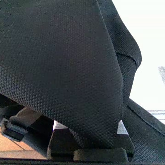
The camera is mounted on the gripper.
Give me the range from the camera to point column 11, row 149. In centimetres, please. Number only.
=> 73.7
Estimate the true distance between point column 5, row 153 and point column 12, row 146. In centimetres, please. Number only.
=> 13.2
Check whether the distance from the camera to point column 12, row 146 exceeds 100 centimetres.
=> No
For this image, is point column 145, row 36 less than 30 centimetres away from the camera?
=> No
